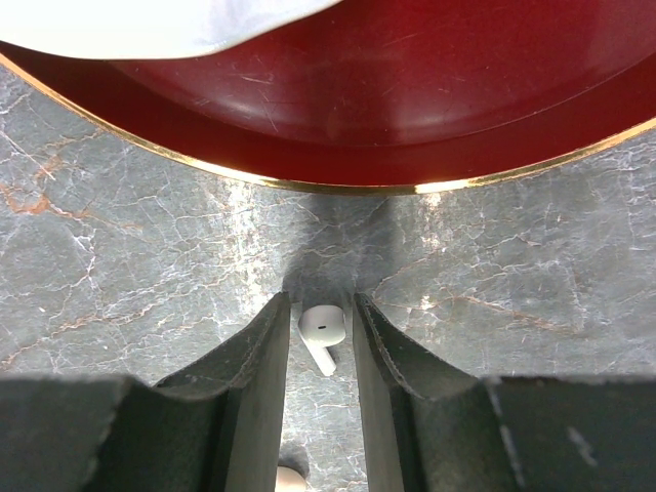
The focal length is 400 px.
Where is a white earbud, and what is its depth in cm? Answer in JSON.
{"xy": [322, 328], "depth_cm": 14.9}
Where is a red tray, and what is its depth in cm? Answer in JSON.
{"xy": [406, 96], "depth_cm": 12.3}
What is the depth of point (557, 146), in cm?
10.6
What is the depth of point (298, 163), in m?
0.118
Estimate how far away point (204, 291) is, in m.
0.155
